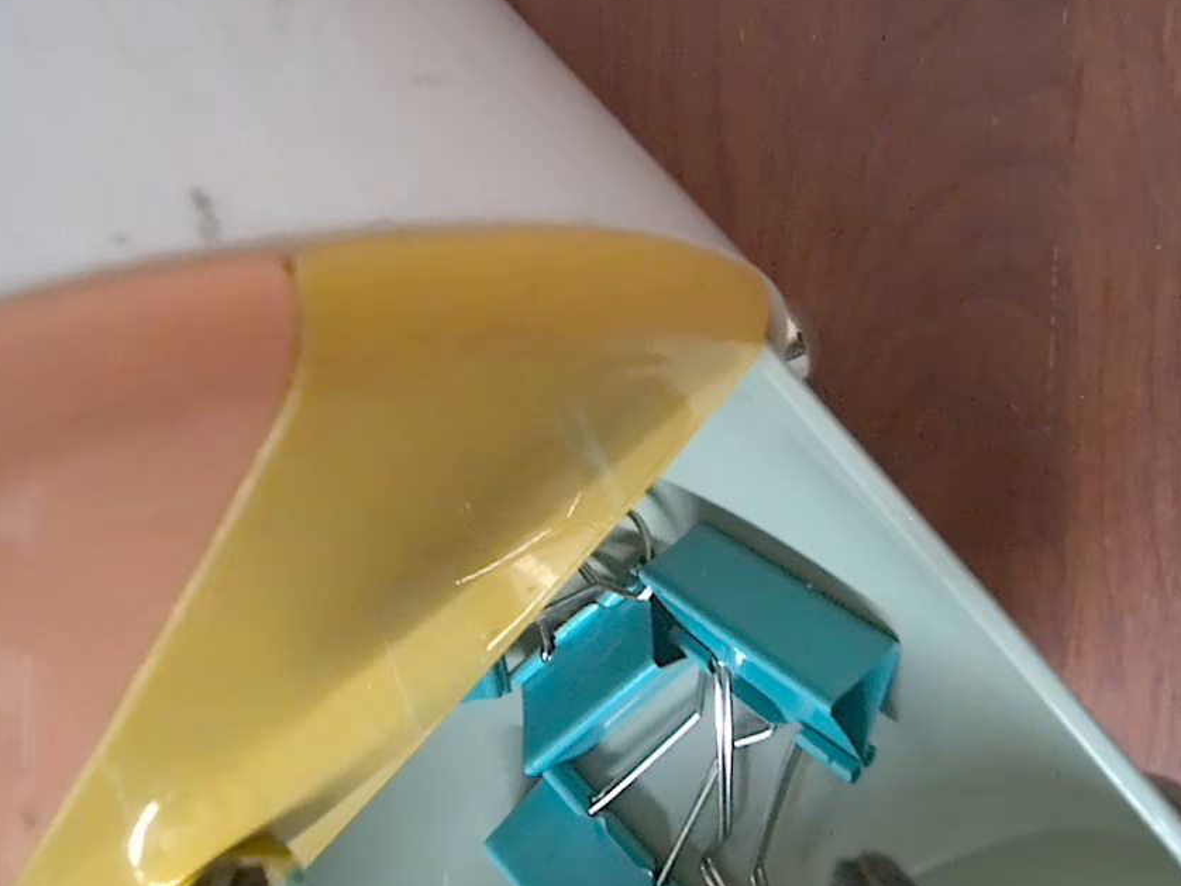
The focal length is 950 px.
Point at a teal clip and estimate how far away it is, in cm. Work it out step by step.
Position in the image: (801, 651)
Edges: (673, 545), (877, 717)
Span in pixels = sqrt((877 - 673)**2 + (717 - 545)**2) = 267 px
Actual span ~ 5.4 cm
Depth = focal length * actual span / span in pixels = 950 * 5.4 / 267 = 19.2 cm
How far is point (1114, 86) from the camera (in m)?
0.187
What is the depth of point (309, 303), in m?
0.073
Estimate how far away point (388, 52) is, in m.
0.091
